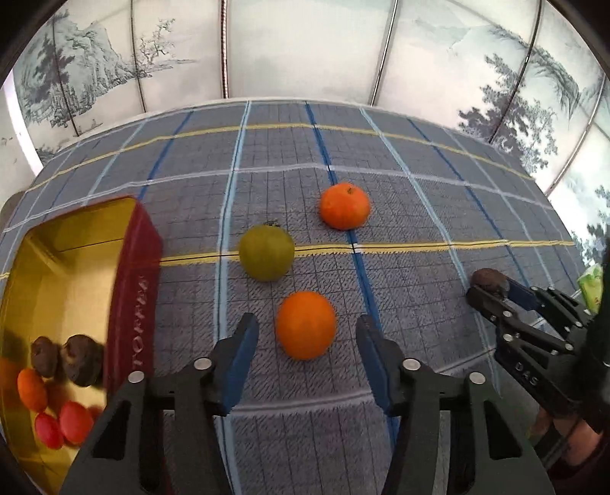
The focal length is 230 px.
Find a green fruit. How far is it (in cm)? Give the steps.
Location: (266, 251)
Edge pixels: (261, 224), (273, 281)
Apparent span = sqrt((273 - 261)^2 + (281 - 224)^2) = 58 px
Real span ≈ 3.8 cm
Depth = focal length * real span / apparent span = 230 * 3.8 / 58 = 15.1 cm
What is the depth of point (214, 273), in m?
0.160
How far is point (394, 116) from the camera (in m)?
0.378
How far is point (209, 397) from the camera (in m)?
0.060
